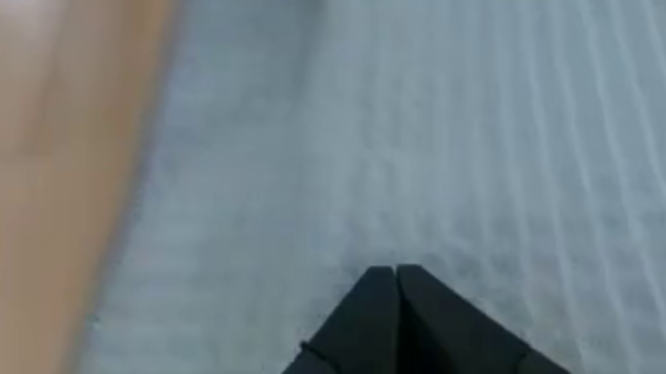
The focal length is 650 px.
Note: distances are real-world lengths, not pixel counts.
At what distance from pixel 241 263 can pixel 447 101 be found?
2.47 inches

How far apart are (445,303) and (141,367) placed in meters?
0.07

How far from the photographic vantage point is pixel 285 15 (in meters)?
0.19

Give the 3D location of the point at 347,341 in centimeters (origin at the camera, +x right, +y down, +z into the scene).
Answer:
(0.2, 1.8, 7.6)

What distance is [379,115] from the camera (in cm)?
15.9

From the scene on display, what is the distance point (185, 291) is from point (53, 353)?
0.099ft

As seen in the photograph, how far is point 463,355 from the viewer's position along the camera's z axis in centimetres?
7.3

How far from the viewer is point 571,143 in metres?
0.14

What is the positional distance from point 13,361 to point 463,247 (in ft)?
0.32

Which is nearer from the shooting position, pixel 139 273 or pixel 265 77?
pixel 139 273

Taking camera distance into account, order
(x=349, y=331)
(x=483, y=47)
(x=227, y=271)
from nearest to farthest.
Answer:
(x=349, y=331) → (x=227, y=271) → (x=483, y=47)

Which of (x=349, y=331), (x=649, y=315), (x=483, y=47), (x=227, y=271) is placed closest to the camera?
(x=349, y=331)

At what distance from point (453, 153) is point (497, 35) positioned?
41 mm

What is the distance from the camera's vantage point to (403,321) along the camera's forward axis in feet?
0.28

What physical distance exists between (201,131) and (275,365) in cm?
7.1

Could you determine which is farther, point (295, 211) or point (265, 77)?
point (265, 77)

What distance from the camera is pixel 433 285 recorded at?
97 mm

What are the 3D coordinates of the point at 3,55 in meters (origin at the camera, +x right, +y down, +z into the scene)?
(-0.107, -0.043, 0.209)

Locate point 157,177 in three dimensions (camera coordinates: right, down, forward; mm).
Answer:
(-44, -3, 162)

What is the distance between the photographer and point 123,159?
169 millimetres

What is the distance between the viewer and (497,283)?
127 mm

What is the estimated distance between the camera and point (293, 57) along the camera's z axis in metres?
0.18
